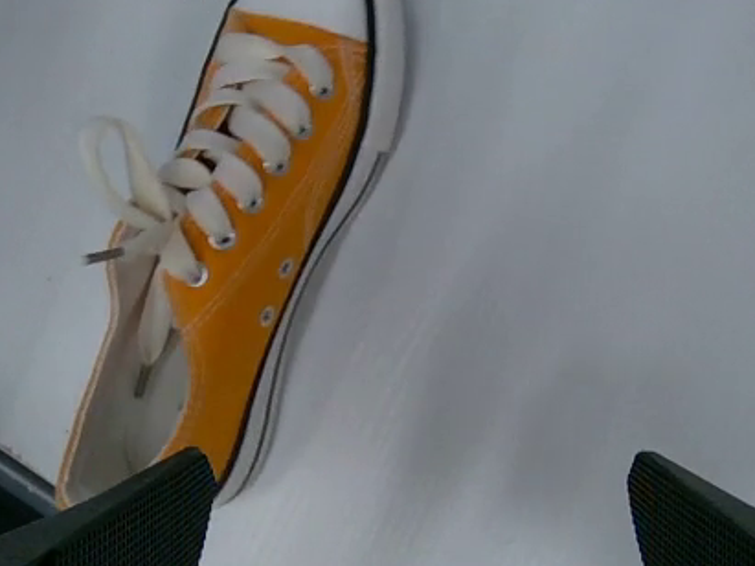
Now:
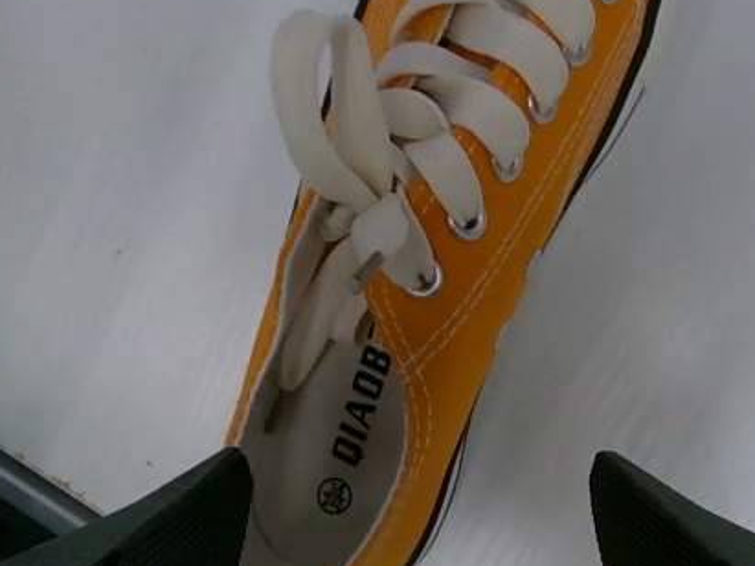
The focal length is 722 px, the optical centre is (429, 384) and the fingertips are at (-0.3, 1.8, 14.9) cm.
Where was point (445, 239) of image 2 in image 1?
[207, 250]
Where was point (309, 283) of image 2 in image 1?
[145, 286]
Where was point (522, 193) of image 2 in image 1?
[266, 221]
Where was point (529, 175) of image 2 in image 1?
[270, 209]
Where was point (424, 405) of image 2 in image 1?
[198, 357]
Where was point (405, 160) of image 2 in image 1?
[181, 202]
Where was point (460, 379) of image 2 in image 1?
[236, 344]
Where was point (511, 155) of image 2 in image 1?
[250, 196]
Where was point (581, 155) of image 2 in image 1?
[319, 196]
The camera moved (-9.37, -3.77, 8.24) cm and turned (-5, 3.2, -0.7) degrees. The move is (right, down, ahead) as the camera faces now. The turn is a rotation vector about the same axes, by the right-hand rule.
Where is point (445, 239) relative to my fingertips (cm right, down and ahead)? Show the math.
Match in image 1: (207, 250)
Lens distortion: small
Corrected for the turn = (207, 250) rotated by (5, -3.2, 0.7) degrees = (159, 177)
Disparity in x = 159 - 445 = -286 px
Pixels from centre = 159 - 429 = -270 px
Depth = (focal length * move right - pixels from centre * move ahead) / disparity = (722 * (-9.37) - (-270) * 8.24) / (-286) = (-6765.14 - (-2224.8)) / (-286) = -4540.34 / (-286) = 15.9 cm
Right of the camera = (x - centre x) * depth / focal length = (445 - 429) * 15.9 / 722 = 0.4 cm
Down from the camera = (y - centre y) * depth / focal length = (239 - 384) * 15.9 / 722 = -3.2 cm
From the fingertips = (right, down, depth) - fingertips = (0.4, -3.2, 15.9) - (-0.3, 1.8, 14.9) = (0.7, -5.0, 1.0) cm
Would the fingertips close on that exact spot? no
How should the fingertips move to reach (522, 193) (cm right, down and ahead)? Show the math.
Match in image 1: (266, 221)
Lens distortion: small
Corrected for the turn = (266, 221) rotated by (5, -3.2, 0.7) degrees = (221, 148)
Disparity in x = 221 - 522 = -301 px
Pixels from centre = 221 - 429 = -208 px
Depth = (focal length * move right - pixels from centre * move ahead) / disparity = (722 * (-9.37) - (-208) * 8.24) / (-301) = (-6765.14 - (-1713.92)) / (-301) = -5051.22 / (-301) = 16.8 cm
Right of the camera = (x - centre x) * depth / focal length = (522 - 429) * 16.8 / 722 = 2.2 cm
Down from the camera = (y - centre y) * depth / focal length = (193 - 384) * 16.8 / 722 = -4.4 cm
From the fingertips = (right, down, depth) - fingertips = (2.2, -4.4, 16.8) - (-0.3, 1.8, 14.9) = (2.5, -6.2, 1.9) cm
Would the fingertips close on that exact spot? no
